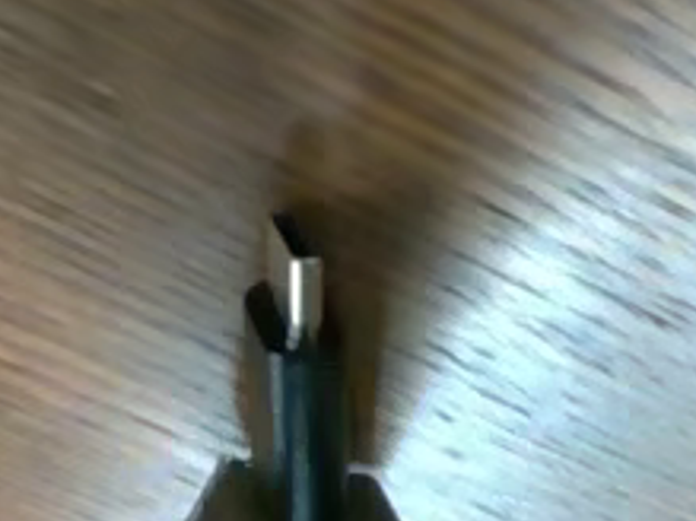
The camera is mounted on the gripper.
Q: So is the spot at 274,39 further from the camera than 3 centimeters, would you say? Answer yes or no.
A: yes
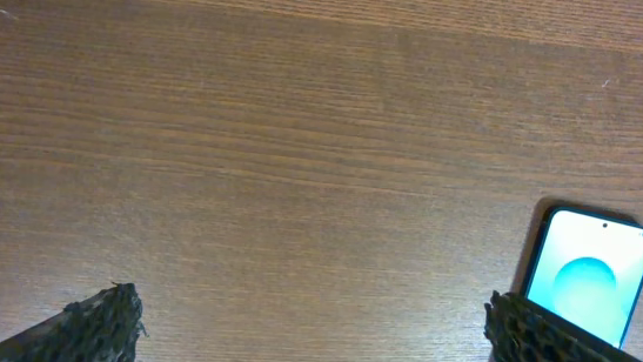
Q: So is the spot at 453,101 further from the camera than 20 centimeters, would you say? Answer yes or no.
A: yes
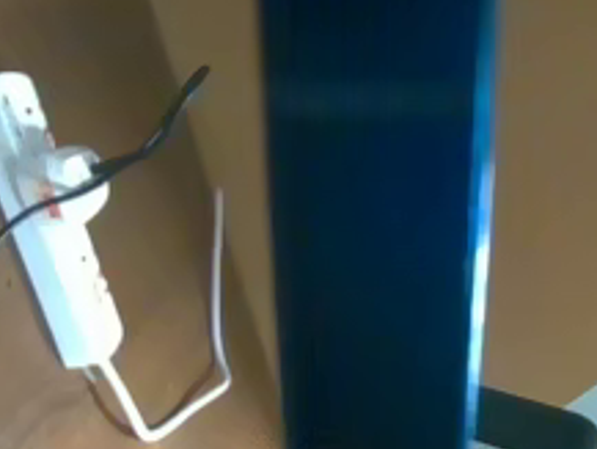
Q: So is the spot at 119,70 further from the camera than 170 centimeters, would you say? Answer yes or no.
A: no
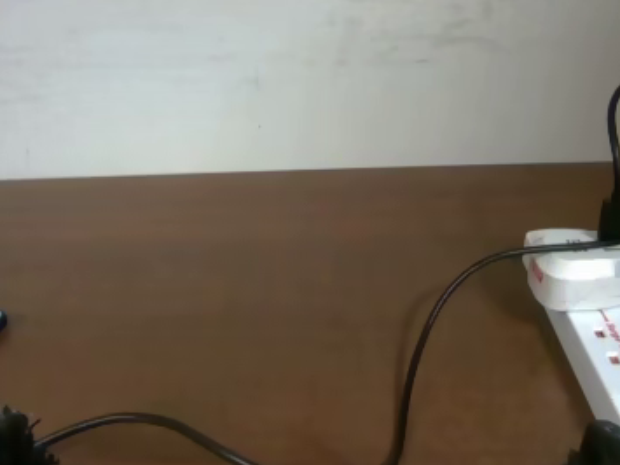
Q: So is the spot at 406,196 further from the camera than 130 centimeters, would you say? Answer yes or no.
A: no
